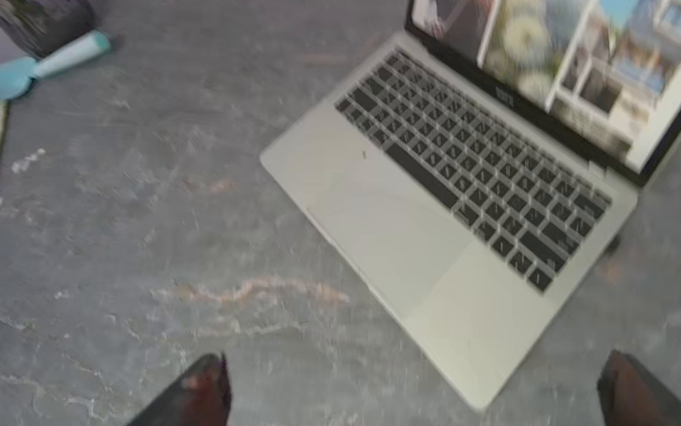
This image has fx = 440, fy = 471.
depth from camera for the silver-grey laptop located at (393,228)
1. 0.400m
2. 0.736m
1.

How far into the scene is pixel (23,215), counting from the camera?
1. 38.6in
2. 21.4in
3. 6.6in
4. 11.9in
2.

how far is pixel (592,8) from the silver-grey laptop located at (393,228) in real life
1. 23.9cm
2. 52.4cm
1.

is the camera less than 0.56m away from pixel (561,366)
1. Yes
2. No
1.

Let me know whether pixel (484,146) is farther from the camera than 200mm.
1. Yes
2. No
1.

